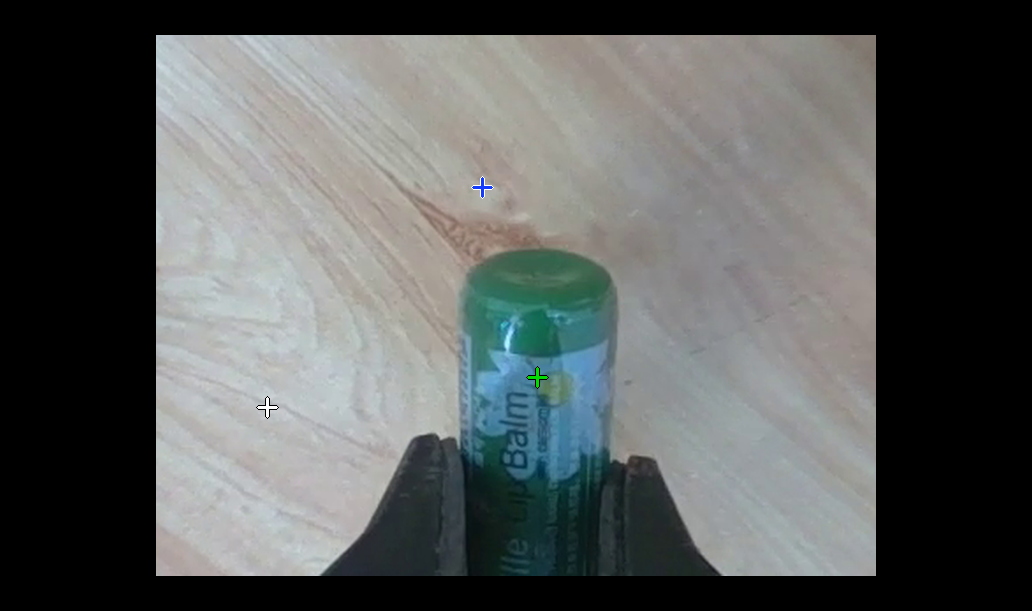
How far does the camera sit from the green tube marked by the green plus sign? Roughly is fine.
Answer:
about 11 centimetres
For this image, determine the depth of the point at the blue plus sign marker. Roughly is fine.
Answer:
about 17 centimetres
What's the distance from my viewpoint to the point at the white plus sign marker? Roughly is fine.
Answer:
about 18 centimetres
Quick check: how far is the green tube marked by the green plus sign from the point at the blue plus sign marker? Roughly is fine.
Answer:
about 6 centimetres
